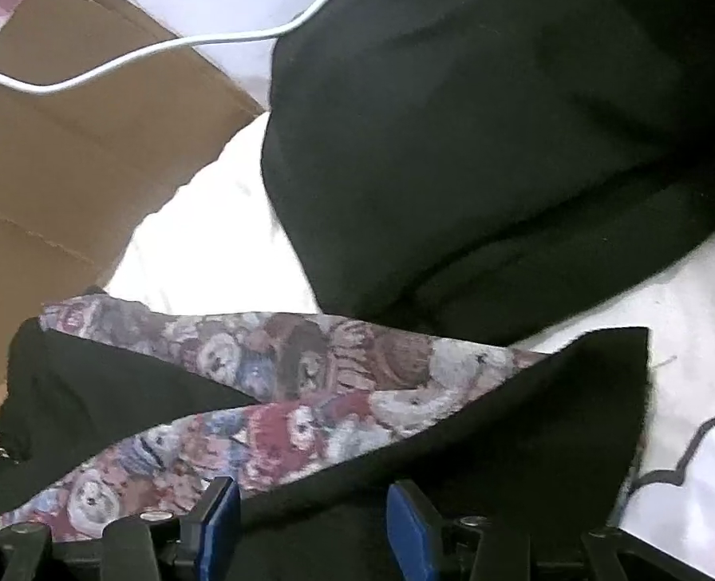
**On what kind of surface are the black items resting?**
They are resting on a white surface that appears to be covered with fabric.

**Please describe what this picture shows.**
The picture shows black fabric items, one with a colorful patterned lining or trim, lying on white material beside brown cardboard and a white cable, with the gripper's dark jaws visible at the bottom edge.

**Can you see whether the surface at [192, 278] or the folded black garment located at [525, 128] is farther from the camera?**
The farther one is the surface at [192, 278].

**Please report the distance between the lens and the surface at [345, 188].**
27.2 cm from the camera.

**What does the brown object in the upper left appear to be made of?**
It appears to be made of cardboard.

